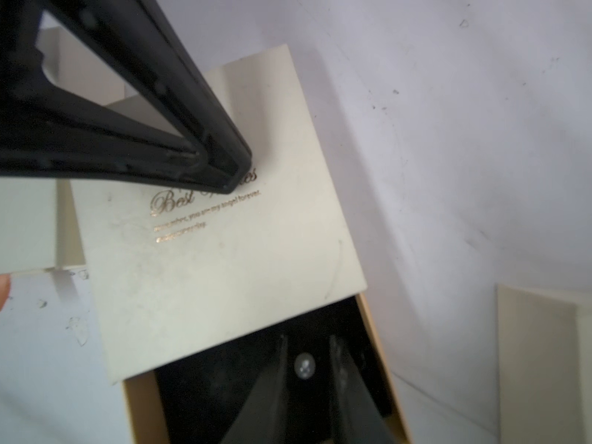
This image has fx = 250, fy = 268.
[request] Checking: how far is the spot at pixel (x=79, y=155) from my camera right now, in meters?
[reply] 0.065
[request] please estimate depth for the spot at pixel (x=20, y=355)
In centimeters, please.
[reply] 12.5
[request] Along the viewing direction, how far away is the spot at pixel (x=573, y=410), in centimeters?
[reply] 7.9
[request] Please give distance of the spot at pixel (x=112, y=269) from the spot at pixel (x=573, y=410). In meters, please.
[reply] 0.162
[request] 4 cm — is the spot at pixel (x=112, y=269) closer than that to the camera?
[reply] Nope.
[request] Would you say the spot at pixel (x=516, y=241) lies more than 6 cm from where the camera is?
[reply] Yep.
